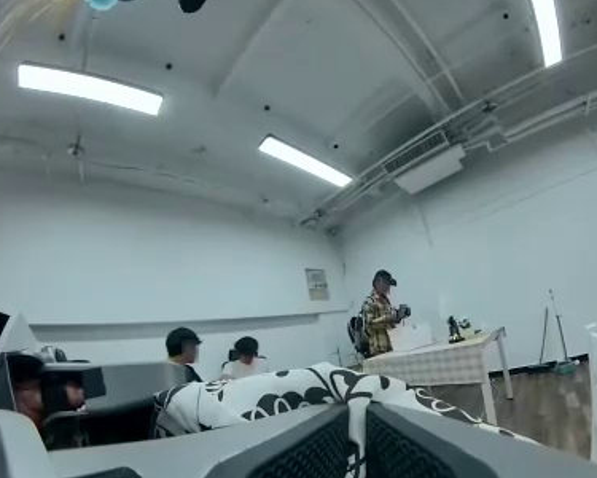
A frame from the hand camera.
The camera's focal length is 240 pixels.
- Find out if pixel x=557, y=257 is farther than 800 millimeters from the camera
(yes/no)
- yes
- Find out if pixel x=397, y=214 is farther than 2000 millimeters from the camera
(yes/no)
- yes
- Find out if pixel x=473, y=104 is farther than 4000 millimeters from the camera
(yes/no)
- no
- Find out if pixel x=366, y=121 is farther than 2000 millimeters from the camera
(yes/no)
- yes
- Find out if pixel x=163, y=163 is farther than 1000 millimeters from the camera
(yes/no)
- yes
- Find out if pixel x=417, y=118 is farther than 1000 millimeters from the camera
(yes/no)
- yes
